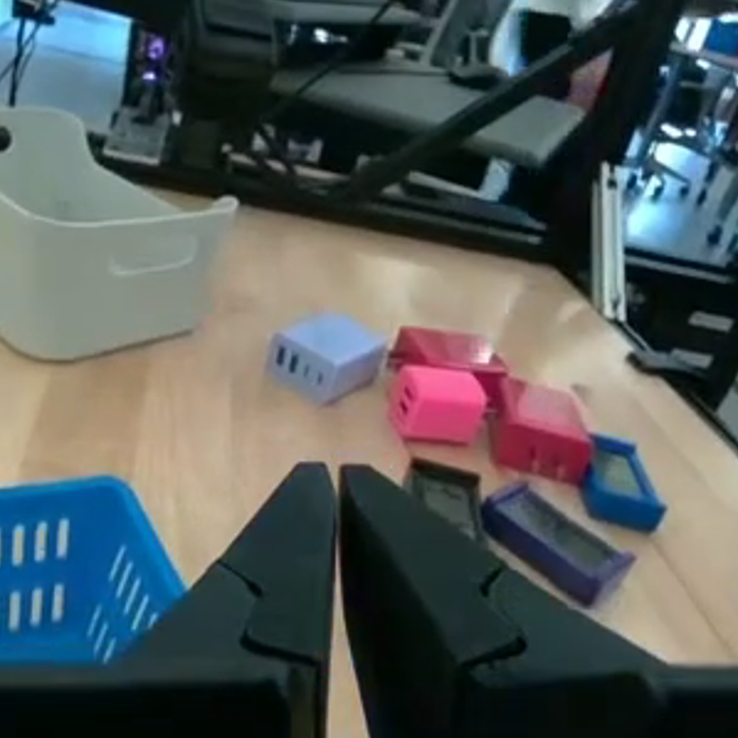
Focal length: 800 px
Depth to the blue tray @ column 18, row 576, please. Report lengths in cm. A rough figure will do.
Relative to the camera, the blue tray @ column 18, row 576 sits at a depth of 26 centimeters.

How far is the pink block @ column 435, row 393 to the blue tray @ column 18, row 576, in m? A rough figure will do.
The 3D distance between the pink block @ column 435, row 393 and the blue tray @ column 18, row 576 comes to 0.25 meters.

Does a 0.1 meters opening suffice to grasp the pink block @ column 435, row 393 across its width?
Yes

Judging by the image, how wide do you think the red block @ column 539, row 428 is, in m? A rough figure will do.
The real width of the red block @ column 539, row 428 is roughly 0.05 meters.

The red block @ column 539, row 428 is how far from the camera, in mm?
The z-distance from the camera to the red block @ column 539, row 428 is 421 millimeters.

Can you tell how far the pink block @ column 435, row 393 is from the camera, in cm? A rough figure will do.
The estimated depth of the pink block @ column 435, row 393 from the camera is 42 centimeters.

